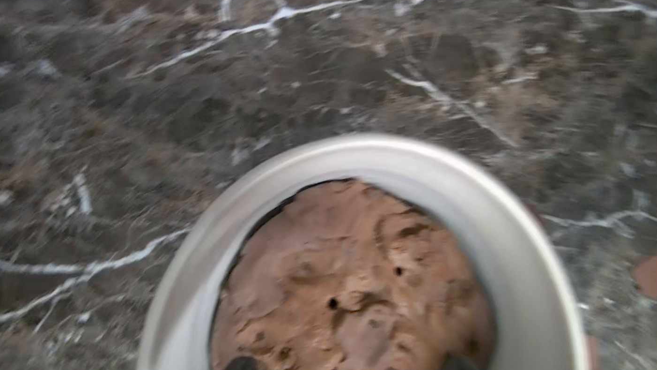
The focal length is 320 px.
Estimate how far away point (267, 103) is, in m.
0.342
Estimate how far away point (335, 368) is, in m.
0.190
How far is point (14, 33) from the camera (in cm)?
33.4
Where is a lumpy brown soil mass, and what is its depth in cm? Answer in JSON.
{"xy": [351, 300], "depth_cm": 20.2}
